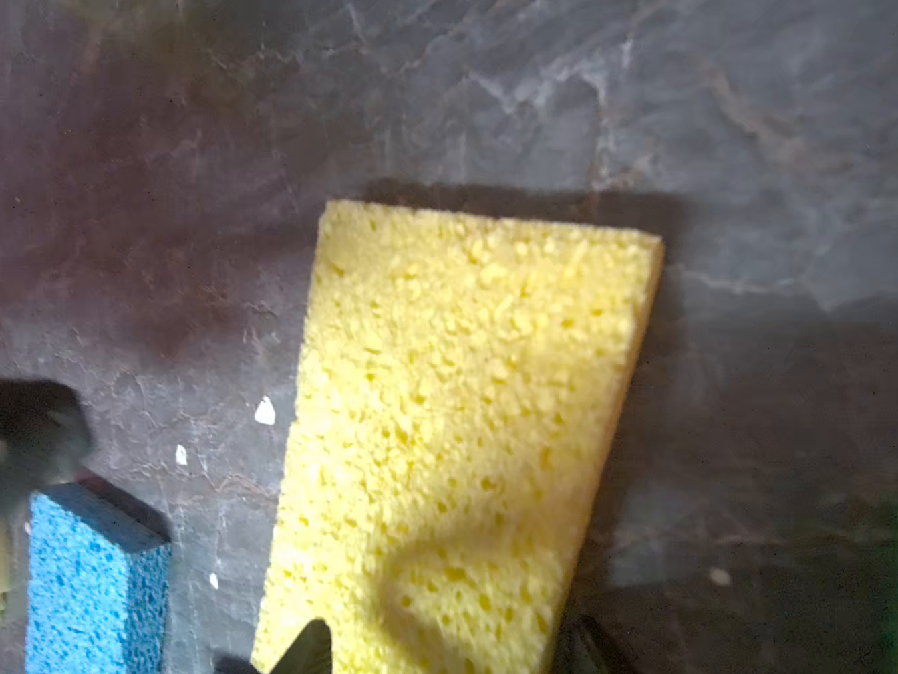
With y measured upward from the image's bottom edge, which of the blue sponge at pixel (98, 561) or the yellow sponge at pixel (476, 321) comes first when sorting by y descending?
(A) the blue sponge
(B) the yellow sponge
(B) the yellow sponge
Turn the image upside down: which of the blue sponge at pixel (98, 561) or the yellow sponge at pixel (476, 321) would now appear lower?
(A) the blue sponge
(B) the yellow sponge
(B) the yellow sponge
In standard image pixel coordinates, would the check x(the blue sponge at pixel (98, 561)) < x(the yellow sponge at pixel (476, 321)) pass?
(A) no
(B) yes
(B) yes
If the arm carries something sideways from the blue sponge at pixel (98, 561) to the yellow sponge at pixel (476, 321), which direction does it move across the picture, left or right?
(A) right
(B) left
(A) right
